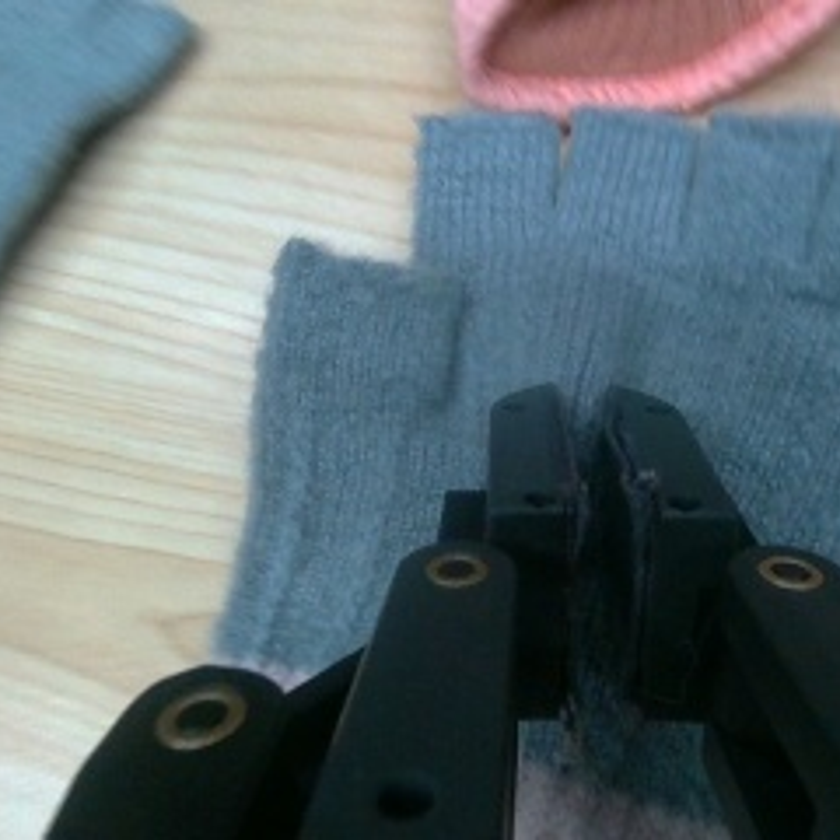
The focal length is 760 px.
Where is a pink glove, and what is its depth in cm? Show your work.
Position in the image: (551, 54)
Opposite edges: (460, 59), (785, 59)
Size in pixels = 785 - 460 = 325 px
Real size ≈ 6.7 cm
Distance from the camera = focal length · real size / size in pixels = 760 · 6.7 / 325 = 15.7 cm
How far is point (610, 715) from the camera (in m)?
0.084
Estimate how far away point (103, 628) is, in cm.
13.5
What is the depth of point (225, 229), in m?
0.167
